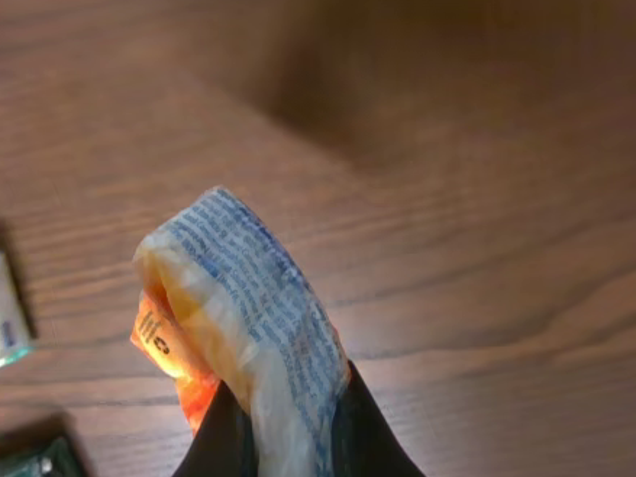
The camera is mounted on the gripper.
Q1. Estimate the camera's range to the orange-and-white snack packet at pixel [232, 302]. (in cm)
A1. 8 cm

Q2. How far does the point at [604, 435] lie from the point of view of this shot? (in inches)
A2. 9 in

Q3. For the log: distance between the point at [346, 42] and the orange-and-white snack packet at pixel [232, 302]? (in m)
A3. 0.17 m

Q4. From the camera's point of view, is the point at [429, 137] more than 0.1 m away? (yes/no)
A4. yes

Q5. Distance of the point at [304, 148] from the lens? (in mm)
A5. 217 mm

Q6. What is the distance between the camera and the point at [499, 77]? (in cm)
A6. 21 cm

